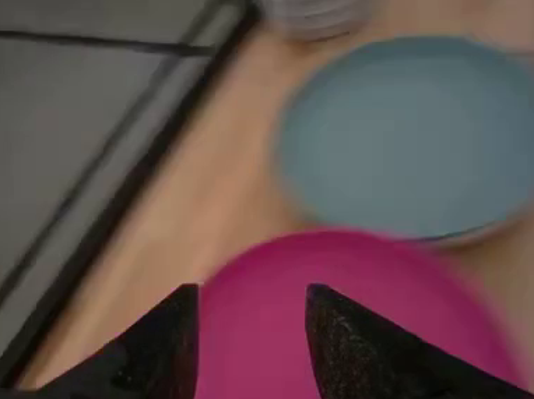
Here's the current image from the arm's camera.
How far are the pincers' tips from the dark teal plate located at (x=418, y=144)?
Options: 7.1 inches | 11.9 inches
11.9 inches
